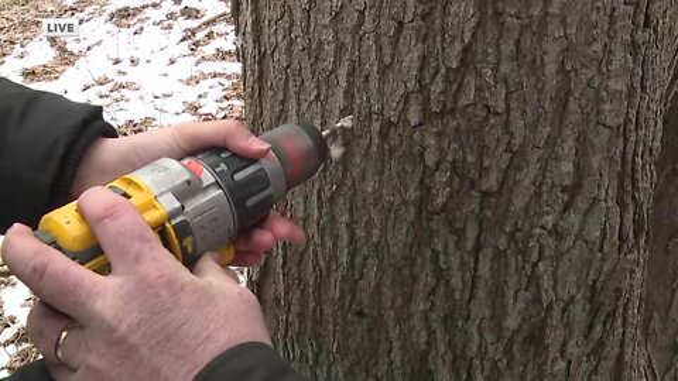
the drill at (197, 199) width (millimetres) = 71
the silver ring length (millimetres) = 24
